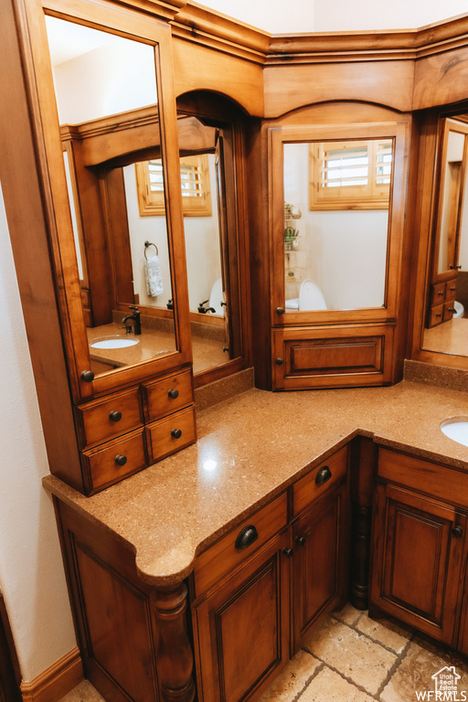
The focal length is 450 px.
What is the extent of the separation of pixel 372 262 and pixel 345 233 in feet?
0.58

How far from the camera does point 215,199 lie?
1905 mm

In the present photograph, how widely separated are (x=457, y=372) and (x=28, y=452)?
1770 mm

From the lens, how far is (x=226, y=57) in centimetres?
165

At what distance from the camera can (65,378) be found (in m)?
1.26

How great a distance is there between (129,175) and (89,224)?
24 cm

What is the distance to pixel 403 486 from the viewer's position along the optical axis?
5.52ft

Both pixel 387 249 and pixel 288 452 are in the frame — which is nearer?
pixel 288 452

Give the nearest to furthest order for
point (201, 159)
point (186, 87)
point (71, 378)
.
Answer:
point (71, 378)
point (186, 87)
point (201, 159)

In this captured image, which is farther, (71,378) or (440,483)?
(440,483)

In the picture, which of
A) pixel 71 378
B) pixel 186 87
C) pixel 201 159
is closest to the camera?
pixel 71 378

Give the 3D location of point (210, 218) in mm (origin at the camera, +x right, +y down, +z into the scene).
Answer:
(-98, -555, 1906)

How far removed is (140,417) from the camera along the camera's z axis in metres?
1.45

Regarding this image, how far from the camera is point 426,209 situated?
2.01 metres

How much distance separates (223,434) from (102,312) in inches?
26.2

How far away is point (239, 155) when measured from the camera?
193cm

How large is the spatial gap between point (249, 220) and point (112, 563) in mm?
1445

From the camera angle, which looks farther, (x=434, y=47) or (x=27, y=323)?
(x=434, y=47)

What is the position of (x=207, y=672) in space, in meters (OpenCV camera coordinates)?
(-0.08, 0.91, 1.28)

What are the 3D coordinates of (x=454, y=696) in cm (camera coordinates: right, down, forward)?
(79, 123, 161)

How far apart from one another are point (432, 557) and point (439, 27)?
1957 millimetres

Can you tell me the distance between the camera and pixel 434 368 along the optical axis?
210cm

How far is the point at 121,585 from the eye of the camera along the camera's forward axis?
4.40 feet
